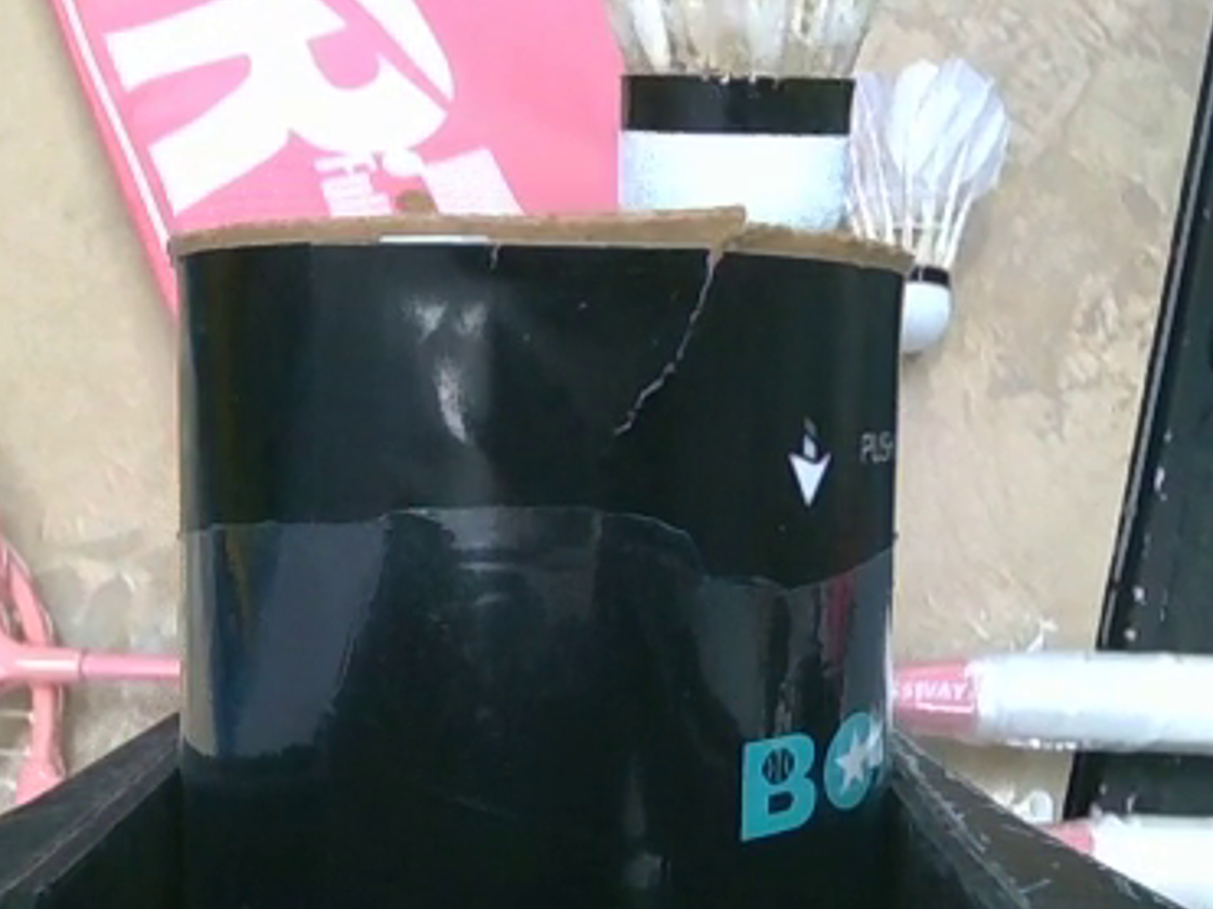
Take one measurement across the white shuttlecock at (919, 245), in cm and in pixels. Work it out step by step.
True span ≈ 8.7 cm
Edges: (909, 352), (937, 62)
Apparent span = √((937 − 909)² + (352 − 62)²) = 291 px
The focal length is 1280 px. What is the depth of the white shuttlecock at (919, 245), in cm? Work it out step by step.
Depth = focal length × true span / apparent span = 1280 × 8.7 / 291 = 38.3 cm
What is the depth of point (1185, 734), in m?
0.334
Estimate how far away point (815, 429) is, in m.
0.096
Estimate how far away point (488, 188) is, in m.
0.404
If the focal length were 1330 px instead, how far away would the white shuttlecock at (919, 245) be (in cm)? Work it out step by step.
Depth = focal length × true span / apparent span = 1330 × 8.7 / 291 = 39.8 cm
